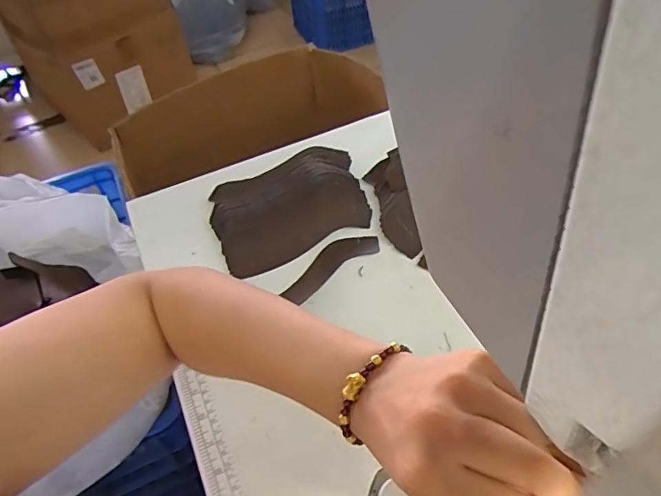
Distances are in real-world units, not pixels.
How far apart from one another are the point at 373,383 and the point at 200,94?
35.83 inches

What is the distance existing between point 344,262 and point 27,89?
2.126 meters

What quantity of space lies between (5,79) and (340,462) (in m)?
2.390

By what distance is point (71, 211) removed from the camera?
77.3 cm

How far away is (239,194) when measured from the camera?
602mm

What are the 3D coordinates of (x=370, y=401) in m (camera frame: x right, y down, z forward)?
(0.019, 0.072, 0.242)

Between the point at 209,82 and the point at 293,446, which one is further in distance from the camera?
the point at 209,82

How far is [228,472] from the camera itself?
414mm

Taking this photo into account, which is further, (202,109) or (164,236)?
(202,109)

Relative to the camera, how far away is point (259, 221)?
570 mm

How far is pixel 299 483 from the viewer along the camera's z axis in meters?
0.405

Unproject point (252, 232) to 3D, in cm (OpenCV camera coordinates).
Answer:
(-8.5, -1.7, 56.3)

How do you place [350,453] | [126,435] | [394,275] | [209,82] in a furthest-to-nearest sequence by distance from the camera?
[209,82], [126,435], [394,275], [350,453]

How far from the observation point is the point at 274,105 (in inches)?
42.26

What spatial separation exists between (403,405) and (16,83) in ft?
7.973

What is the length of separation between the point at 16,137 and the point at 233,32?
3.292 ft

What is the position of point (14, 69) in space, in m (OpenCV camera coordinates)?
(-1.302, -0.734, 2.128)

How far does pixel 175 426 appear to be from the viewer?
657mm

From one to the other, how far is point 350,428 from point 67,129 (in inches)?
86.43

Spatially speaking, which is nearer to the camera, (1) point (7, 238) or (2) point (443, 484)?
(2) point (443, 484)

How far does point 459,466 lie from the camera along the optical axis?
7.41 inches

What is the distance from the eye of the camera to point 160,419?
2.079ft

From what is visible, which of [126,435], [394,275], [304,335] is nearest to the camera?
[304,335]
